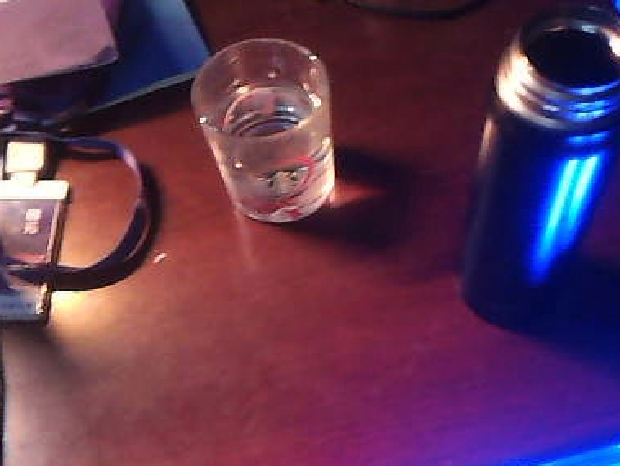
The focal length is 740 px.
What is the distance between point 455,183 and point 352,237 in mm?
81

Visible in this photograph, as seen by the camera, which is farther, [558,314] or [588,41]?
[558,314]

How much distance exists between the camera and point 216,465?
1.375ft

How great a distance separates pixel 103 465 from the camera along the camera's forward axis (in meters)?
0.425

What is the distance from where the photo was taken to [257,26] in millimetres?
593

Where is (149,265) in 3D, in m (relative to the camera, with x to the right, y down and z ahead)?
(-0.104, 0.022, 0.492)

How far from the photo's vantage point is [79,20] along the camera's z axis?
1.713 feet

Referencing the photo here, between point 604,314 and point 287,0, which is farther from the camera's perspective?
point 287,0

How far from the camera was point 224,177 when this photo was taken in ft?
1.587

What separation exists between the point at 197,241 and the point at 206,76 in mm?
110

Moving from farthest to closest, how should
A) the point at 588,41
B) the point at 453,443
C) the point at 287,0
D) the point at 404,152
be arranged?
1. the point at 287,0
2. the point at 404,152
3. the point at 453,443
4. the point at 588,41

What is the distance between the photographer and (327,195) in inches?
19.79

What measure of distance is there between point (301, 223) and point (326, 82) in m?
0.103

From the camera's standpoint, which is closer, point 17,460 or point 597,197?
point 597,197

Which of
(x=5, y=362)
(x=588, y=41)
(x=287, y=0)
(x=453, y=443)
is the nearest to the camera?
(x=588, y=41)

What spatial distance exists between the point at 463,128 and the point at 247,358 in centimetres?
22.4

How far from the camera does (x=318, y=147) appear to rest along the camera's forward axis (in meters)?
0.450

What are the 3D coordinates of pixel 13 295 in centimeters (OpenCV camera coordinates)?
(-18.7, 4.0, 48.5)

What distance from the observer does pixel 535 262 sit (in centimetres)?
37.9

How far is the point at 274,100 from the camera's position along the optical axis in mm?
464

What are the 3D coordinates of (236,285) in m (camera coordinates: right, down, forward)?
(-0.047, 0.034, 0.479)

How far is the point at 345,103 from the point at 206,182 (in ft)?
0.382

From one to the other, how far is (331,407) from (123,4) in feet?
1.164
